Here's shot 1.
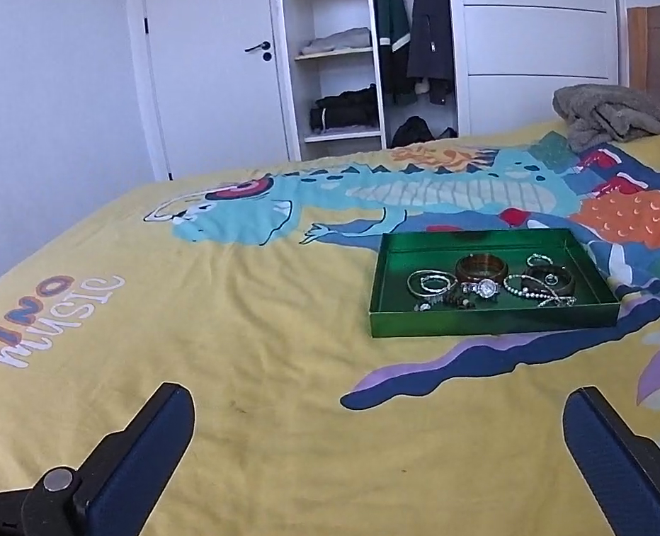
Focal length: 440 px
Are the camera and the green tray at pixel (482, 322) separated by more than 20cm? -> yes
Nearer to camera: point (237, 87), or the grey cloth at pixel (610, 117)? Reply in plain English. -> Comparing point (237, 87) with the grey cloth at pixel (610, 117), the nearer to the camera is the grey cloth at pixel (610, 117).
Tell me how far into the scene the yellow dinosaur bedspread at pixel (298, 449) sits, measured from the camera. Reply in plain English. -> The yellow dinosaur bedspread at pixel (298, 449) has a depth from the camera of 37.1cm.
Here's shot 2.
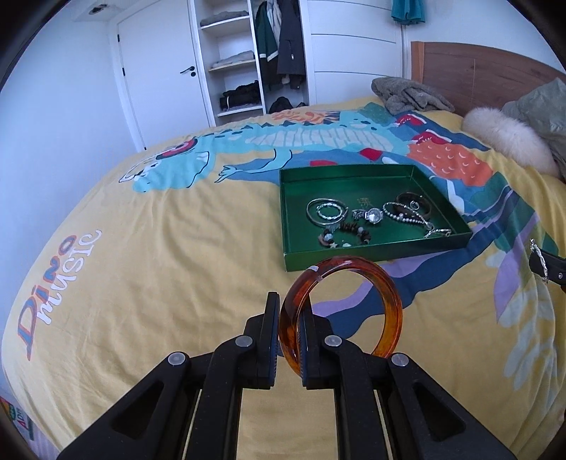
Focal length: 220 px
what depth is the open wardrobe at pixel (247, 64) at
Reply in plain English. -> The picture puts the open wardrobe at pixel (247, 64) at a depth of 125.6cm.
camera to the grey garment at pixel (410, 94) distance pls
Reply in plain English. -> The grey garment at pixel (410, 94) lies at roughly 61.2cm from the camera.
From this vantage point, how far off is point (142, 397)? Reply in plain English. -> Point (142, 397) has a depth from the camera of 4.2cm.
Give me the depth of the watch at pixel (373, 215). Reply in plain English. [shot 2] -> The camera depth at the watch at pixel (373, 215) is 32.3cm.
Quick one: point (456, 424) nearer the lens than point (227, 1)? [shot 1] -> yes
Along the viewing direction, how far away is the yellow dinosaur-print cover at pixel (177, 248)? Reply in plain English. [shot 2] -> Seen from the camera, the yellow dinosaur-print cover at pixel (177, 248) lies at a depth of 32.6cm.
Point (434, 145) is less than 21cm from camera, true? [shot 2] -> no
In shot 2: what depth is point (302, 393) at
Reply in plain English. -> Point (302, 393) sits 17.6cm from the camera.
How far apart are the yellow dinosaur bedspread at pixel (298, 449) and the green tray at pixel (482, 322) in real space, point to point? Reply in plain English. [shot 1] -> The green tray at pixel (482, 322) lies at a distance from the yellow dinosaur bedspread at pixel (298, 449) of about 24.6cm.
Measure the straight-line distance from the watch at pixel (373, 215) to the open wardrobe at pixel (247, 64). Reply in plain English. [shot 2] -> Between the watch at pixel (373, 215) and the open wardrobe at pixel (247, 64), the distance is 168.4cm.
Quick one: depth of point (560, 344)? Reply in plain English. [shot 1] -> Along the camera's viewing axis, point (560, 344) is 43.1cm out.
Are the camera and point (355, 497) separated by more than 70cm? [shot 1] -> no
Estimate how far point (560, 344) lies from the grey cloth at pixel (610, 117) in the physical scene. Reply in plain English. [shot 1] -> The grey cloth at pixel (610, 117) and point (560, 344) sit about 75.0cm from each other.
